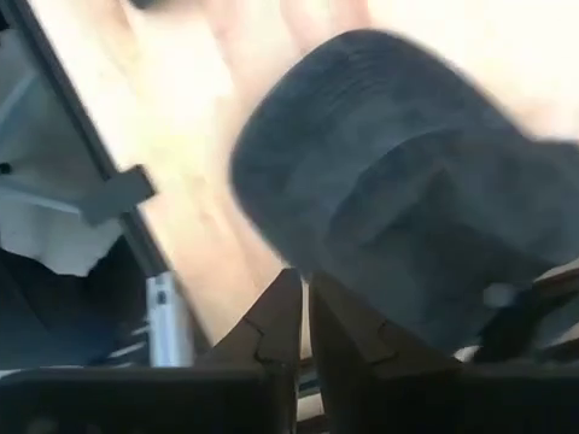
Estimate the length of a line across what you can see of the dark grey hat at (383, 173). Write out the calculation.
Real span ≈ 20.0 cm
Edges: (264, 99), (542, 272)
Apparent span = √((542 - 264)² + (272 - 99)²) = 327 px
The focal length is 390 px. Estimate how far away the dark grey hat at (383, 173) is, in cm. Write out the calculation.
Distance = focal length · real span / apparent span = 390 · 20.0 / 327 = 23.9 cm
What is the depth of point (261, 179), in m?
0.254
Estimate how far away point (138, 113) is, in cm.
27.5
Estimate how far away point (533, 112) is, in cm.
24.6
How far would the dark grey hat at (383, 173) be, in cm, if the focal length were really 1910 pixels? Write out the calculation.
Distance = focal length · real span / apparent span = 1910 · 20.0 / 327 = 116.8 cm
